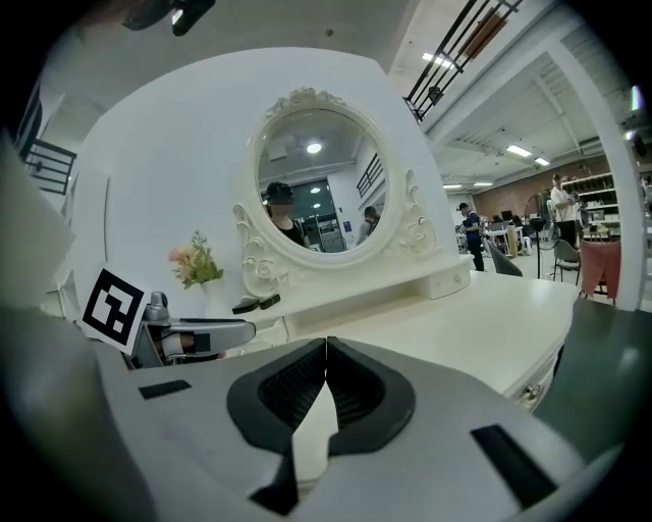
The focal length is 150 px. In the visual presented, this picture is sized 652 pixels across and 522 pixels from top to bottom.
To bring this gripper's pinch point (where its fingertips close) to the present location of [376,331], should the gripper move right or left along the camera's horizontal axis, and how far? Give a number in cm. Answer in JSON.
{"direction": "right", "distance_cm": 11.7}

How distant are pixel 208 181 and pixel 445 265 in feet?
2.741

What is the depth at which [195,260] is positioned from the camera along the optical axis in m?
0.346

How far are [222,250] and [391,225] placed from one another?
1.866ft

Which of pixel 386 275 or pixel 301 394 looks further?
pixel 386 275

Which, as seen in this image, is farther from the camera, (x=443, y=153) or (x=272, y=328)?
(x=443, y=153)

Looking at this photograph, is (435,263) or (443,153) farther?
(443,153)

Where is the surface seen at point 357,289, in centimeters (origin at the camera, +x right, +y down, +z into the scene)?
(7.5, 6.6, 37.4)

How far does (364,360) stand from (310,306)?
282 millimetres

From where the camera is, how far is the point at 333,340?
98mm

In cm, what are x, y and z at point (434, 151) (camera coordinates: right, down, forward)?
(196.9, -202.9, 212.5)

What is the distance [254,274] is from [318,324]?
0.245m

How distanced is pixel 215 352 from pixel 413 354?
0.278 m

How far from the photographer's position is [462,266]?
36.2 cm

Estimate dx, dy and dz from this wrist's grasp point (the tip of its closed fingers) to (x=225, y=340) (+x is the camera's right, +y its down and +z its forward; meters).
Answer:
(-0.100, 0.030, 0.031)

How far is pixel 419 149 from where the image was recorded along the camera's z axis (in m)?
0.493

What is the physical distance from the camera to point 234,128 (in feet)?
1.447

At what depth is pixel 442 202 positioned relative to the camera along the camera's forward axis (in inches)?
19.96

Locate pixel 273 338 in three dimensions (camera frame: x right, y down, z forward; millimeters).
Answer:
(-107, 154, 282)

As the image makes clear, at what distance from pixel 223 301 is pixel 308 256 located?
1.000 feet

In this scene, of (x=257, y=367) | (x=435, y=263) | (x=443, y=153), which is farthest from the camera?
(x=443, y=153)

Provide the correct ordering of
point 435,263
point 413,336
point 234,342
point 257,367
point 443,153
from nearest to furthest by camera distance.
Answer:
point 257,367
point 234,342
point 413,336
point 435,263
point 443,153

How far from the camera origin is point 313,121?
47.8 cm

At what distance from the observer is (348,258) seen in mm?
452

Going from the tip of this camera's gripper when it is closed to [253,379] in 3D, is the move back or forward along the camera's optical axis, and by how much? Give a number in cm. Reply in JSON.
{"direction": "back", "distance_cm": 5.3}

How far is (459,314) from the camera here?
0.864 ft

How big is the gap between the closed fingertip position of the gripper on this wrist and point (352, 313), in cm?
36.1
